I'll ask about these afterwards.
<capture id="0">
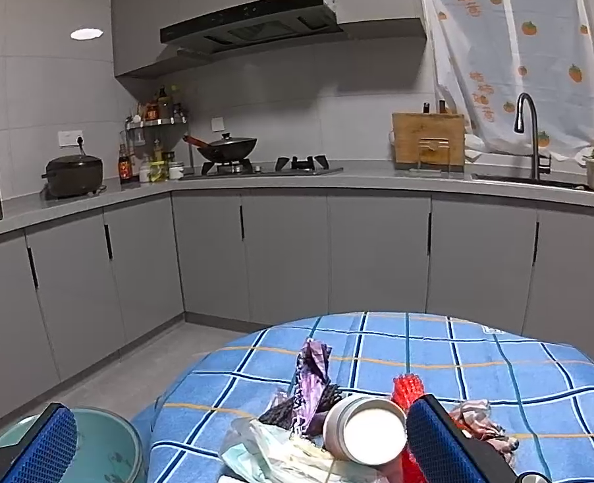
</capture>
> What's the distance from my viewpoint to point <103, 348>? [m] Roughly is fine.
1.6 metres
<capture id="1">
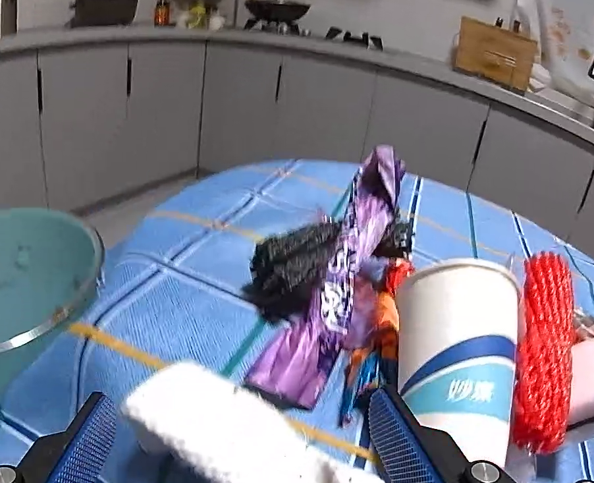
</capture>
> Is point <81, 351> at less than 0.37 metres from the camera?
Yes
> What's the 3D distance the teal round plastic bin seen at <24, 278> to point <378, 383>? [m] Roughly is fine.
0.4 metres
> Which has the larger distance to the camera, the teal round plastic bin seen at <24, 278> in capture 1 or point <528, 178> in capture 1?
Point <528, 178> in capture 1
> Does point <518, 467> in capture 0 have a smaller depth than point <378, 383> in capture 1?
No
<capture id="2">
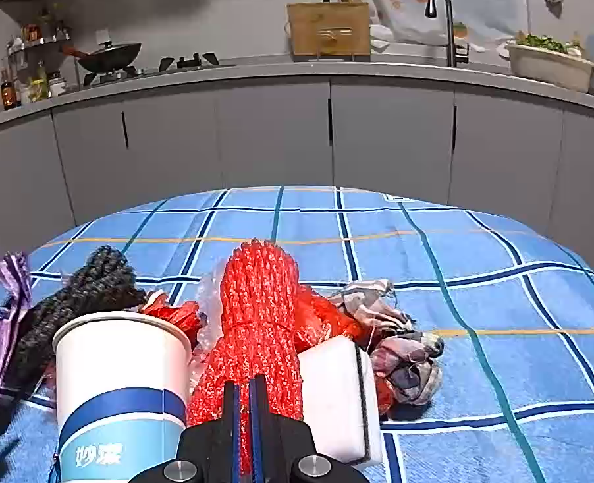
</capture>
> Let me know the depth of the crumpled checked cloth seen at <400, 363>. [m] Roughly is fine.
0.2 metres
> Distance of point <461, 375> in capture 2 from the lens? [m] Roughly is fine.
0.2 metres
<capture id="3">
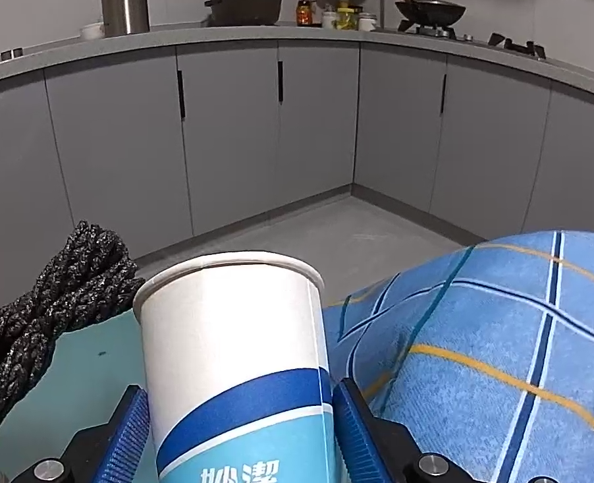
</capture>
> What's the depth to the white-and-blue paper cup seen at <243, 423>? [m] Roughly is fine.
0.1 metres
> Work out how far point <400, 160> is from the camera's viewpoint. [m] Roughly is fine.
1.6 metres
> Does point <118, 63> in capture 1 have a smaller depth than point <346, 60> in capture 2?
Yes
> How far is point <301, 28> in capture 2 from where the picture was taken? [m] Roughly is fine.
1.6 metres
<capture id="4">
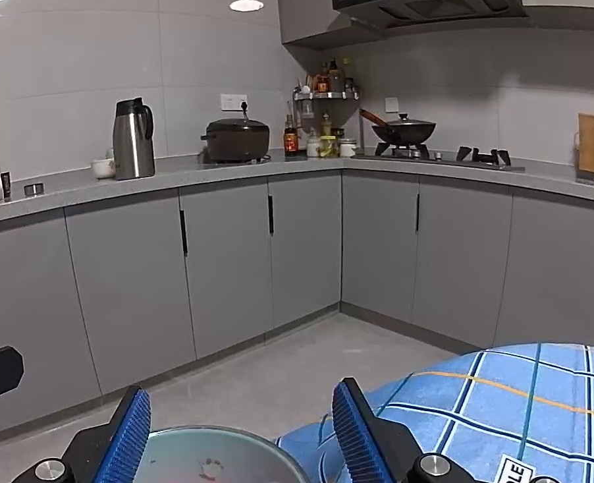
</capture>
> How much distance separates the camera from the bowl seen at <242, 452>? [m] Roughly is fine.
0.4 metres
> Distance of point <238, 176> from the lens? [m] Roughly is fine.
1.4 metres
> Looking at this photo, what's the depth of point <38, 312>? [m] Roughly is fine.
1.0 metres
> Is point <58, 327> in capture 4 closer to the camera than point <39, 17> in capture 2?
Yes
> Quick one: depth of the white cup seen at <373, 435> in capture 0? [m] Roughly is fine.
0.3 metres
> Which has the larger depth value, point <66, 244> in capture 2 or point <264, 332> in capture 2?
Point <66, 244> in capture 2
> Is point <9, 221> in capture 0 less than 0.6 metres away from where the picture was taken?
No
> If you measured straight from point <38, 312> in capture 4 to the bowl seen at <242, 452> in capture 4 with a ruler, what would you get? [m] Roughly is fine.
0.9 metres
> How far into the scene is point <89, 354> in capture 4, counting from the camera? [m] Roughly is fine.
1.1 metres
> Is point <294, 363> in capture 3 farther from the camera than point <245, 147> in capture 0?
No
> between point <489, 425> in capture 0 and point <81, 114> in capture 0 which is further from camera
Point <81, 114> in capture 0
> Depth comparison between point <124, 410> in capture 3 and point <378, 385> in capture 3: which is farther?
Point <378, 385> in capture 3
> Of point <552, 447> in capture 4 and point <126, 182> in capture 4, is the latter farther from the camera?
Yes
